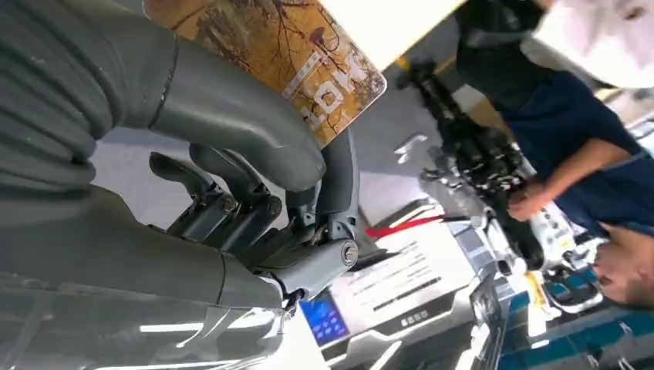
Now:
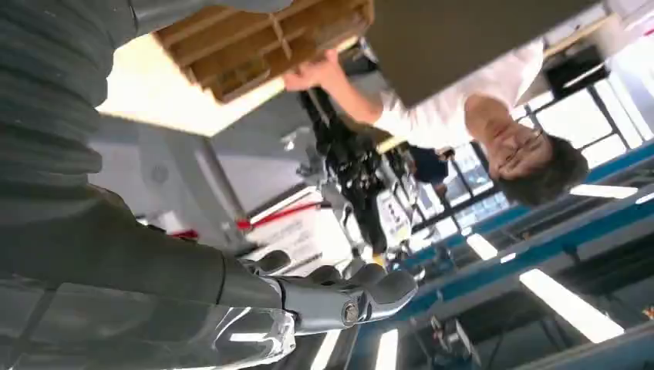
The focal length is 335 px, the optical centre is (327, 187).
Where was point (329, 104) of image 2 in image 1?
[452, 100]
